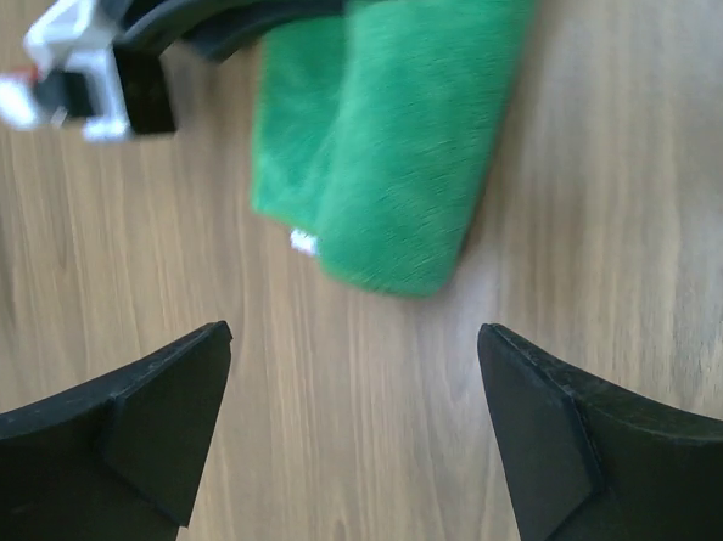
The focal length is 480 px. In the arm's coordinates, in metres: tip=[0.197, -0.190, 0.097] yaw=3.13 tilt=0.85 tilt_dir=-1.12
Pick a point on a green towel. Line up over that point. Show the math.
Green towel: pixel (384, 96)
Spot straight below the gripper: (415, 301)
Offset right in the picture ≈ -0.005 m
Offset up in the picture ≈ 0.078 m
Picture right, in the arm's axes = (cos(yaw), sin(yaw)) = (cos(3.13), sin(3.13)) = (-1.000, 0.012)
Picture up, in the arm's axes = (-sin(yaw), cos(yaw)) = (-0.012, -1.000)
Move = offset right × picture right + offset up × picture up = -0.005 × (-1.000, 0.012) + 0.078 × (-0.012, -1.000) = (0.004, -0.078) m
Goal = tip + move = (0.197, -0.190) + (0.004, -0.078) = (0.201, -0.268) m
Distance to move = √(0.004² + (-0.078)²) = 0.078 m
Lined up before moving (within 0.02 m)? 0.078 ≥ 0.02, so no
